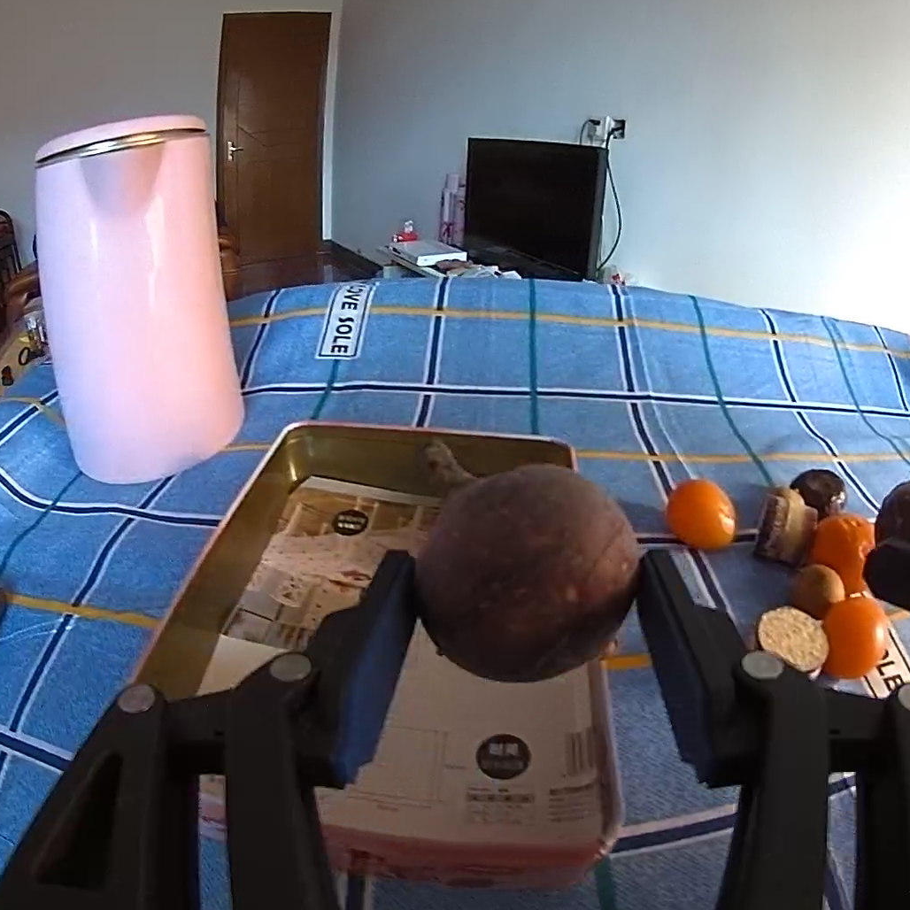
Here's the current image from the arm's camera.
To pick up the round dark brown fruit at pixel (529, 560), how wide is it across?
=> ~42 mm
